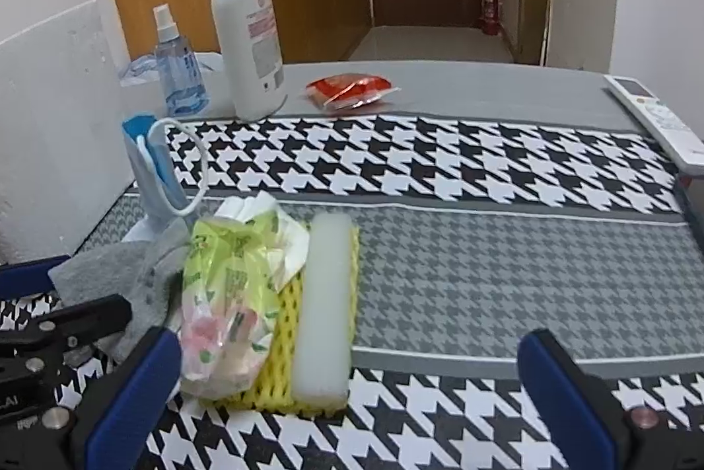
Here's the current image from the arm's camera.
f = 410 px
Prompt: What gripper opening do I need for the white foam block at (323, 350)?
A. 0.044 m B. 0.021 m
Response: B

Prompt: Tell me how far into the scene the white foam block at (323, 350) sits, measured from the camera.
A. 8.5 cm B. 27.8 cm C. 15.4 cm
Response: C

